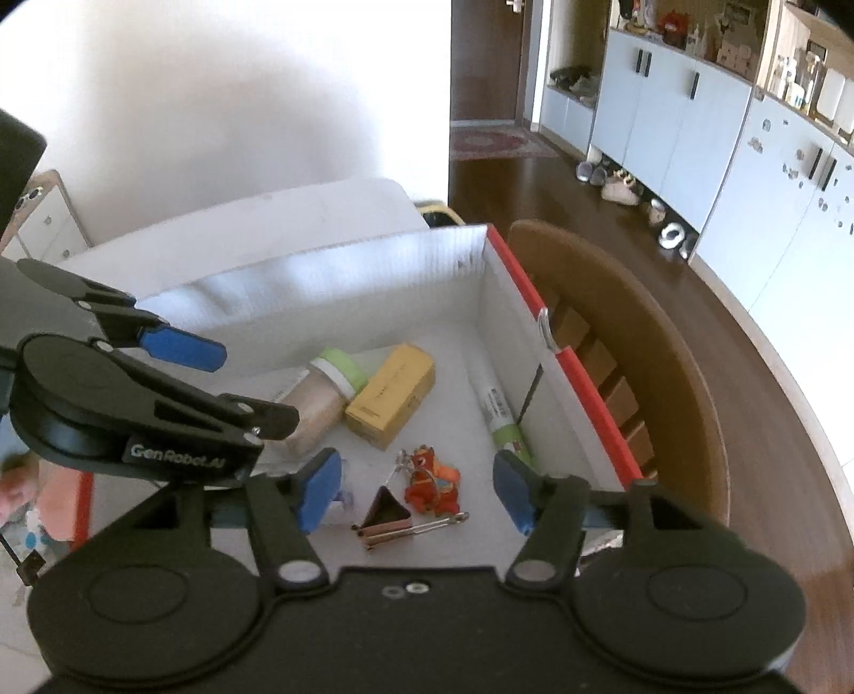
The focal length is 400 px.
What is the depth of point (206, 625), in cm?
4.0
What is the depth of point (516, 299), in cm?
22.5
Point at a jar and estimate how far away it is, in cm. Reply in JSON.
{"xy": [330, 381], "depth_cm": 25.0}
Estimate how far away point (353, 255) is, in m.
0.244
